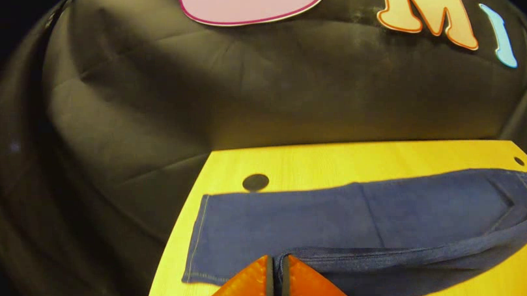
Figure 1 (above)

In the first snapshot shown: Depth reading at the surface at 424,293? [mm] Roughly 125 millimeters.
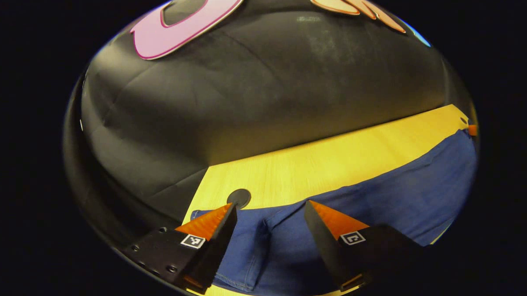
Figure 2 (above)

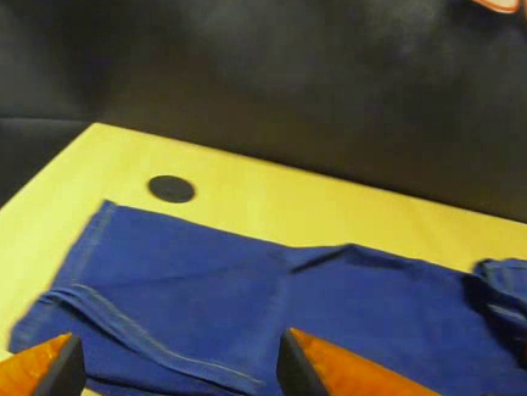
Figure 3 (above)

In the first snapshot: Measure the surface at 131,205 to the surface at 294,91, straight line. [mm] Close to 542 millimeters.
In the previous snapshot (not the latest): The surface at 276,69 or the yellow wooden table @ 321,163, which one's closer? The surface at 276,69, I think.
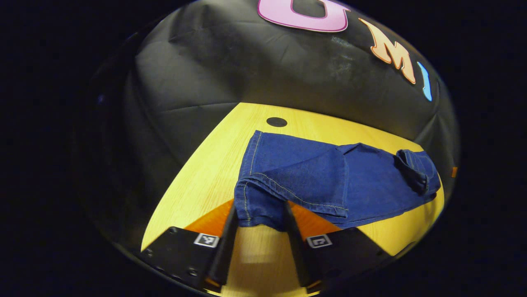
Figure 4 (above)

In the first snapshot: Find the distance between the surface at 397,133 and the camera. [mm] 423 millimeters or so.
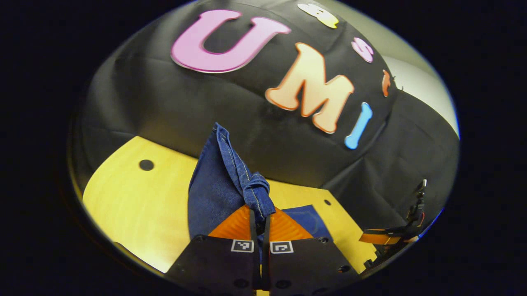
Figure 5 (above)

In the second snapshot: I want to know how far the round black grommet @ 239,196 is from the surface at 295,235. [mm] Looks like 142 millimeters.
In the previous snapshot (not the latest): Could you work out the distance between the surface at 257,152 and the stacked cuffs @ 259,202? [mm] I get 110 millimeters.
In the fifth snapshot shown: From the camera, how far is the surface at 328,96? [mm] That's 429 millimeters.
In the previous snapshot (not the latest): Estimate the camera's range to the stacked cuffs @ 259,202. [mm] The camera is 144 millimeters from the stacked cuffs @ 259,202.
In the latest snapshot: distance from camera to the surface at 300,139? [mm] It's 516 millimeters away.
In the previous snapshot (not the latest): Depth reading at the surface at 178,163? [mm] Maybe 543 millimeters.
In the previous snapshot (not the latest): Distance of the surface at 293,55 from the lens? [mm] Depth: 278 millimeters.
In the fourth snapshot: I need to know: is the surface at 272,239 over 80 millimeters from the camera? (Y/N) Y.
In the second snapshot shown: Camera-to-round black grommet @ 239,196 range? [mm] About 269 millimeters from the camera.
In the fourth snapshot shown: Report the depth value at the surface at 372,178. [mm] It's about 195 millimeters away.
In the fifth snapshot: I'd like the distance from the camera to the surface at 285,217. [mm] That's 108 millimeters.
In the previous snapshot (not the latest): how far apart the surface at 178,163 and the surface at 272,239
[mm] approx 603 millimeters
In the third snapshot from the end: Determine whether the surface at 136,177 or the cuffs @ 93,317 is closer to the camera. The cuffs @ 93,317 are in front.
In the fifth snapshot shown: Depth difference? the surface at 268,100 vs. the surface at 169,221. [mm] Approximately 193 millimeters.
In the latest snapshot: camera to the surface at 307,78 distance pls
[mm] It's about 370 millimeters away.
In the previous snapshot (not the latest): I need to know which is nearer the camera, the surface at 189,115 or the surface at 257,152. The nearer one is the surface at 257,152.
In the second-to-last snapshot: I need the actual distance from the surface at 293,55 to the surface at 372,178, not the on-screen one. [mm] 409 millimeters
